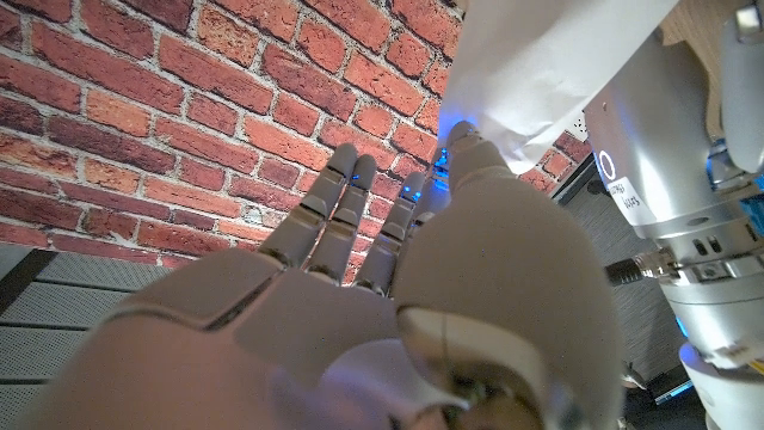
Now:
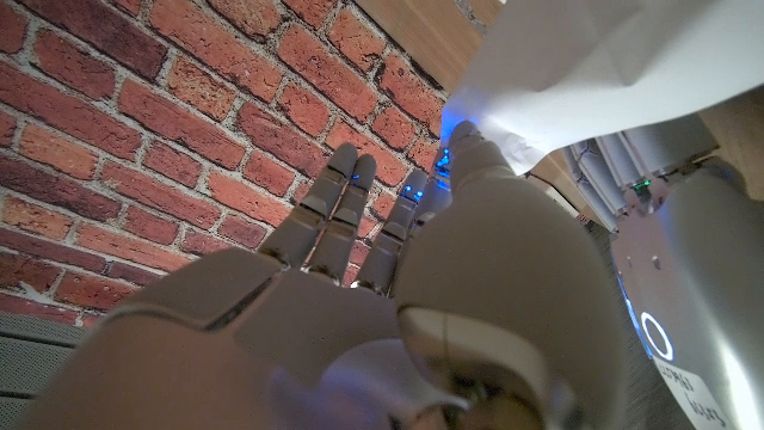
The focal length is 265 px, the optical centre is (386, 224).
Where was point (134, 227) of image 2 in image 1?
[188, 177]
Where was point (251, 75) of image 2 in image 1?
[270, 16]
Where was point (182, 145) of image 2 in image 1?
[217, 94]
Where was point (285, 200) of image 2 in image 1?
[313, 139]
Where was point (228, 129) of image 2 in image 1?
[256, 74]
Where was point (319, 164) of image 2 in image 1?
[340, 100]
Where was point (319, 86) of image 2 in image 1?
[333, 19]
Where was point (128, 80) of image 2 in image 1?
[163, 36]
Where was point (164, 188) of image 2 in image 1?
[208, 137]
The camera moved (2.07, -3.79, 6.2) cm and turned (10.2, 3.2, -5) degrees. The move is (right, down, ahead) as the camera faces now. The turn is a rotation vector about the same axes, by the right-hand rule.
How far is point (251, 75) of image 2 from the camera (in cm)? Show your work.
Same point in image 1: (270, 16)
Lens distortion: small, but non-square pixels can throw off triangulation
Estimated depth ~ 43.3 cm
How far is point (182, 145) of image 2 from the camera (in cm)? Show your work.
Same point in image 1: (217, 94)
Lens distortion: small, but non-square pixels can throw off triangulation
Estimated depth ~ 45.7 cm
